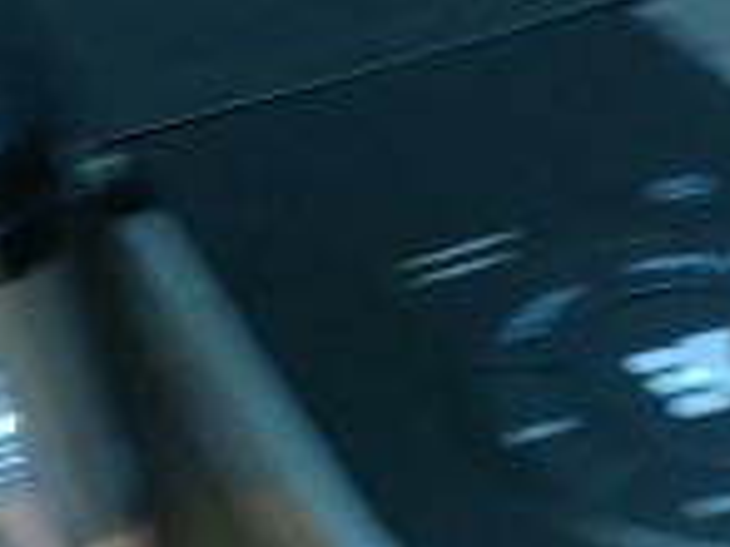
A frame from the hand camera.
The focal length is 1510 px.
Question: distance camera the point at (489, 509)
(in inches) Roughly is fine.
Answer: 8 in

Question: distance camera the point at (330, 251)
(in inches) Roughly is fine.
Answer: 10 in

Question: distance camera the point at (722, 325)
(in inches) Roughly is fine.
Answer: 9 in

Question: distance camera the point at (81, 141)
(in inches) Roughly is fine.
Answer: 11 in

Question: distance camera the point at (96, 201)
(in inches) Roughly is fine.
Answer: 11 in

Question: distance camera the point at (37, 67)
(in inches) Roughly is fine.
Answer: 12 in

